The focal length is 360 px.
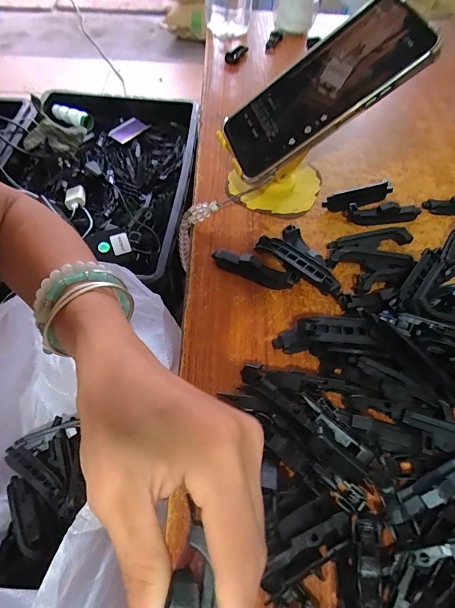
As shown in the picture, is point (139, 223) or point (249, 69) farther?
point (139, 223)

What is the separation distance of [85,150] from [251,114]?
750 mm

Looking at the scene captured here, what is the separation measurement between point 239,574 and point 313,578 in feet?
0.37

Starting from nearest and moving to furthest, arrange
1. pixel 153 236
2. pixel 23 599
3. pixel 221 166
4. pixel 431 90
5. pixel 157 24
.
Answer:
pixel 23 599, pixel 221 166, pixel 431 90, pixel 153 236, pixel 157 24

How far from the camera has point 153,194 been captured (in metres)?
0.83

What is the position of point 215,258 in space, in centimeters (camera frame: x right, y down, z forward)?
(-1.1, -3.9, 31.6)

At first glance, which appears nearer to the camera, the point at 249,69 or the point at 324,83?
the point at 324,83

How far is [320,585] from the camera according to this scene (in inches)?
7.90

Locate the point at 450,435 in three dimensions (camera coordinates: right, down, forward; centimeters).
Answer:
(14.5, 8.5, 23.5)

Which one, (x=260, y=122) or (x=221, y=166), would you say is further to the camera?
(x=221, y=166)

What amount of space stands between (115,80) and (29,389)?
1.63 meters

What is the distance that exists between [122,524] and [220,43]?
0.61 metres

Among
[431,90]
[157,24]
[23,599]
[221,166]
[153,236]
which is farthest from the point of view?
[157,24]

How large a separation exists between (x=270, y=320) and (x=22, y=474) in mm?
271

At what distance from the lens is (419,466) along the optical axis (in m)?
0.24

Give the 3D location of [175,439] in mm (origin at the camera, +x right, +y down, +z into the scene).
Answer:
(-19, 49, 132)

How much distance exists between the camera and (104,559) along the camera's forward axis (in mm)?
241

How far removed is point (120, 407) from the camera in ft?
0.48

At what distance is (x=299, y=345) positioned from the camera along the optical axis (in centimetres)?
26.8

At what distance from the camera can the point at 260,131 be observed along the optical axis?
0.31 m

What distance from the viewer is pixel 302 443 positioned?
0.22 m

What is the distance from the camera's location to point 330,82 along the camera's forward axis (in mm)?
287

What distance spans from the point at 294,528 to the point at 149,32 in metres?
2.27
